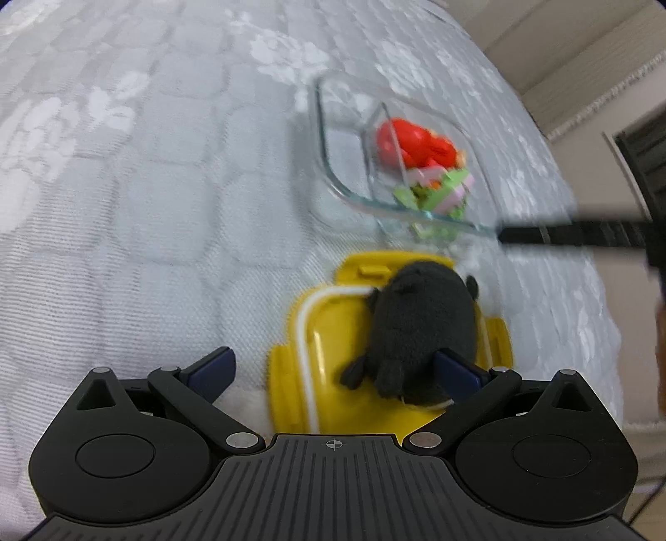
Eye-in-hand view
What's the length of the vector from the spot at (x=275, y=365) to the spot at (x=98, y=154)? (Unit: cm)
18.8 centimetres

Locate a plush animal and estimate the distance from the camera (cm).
(x=420, y=324), 14.5 centimetres

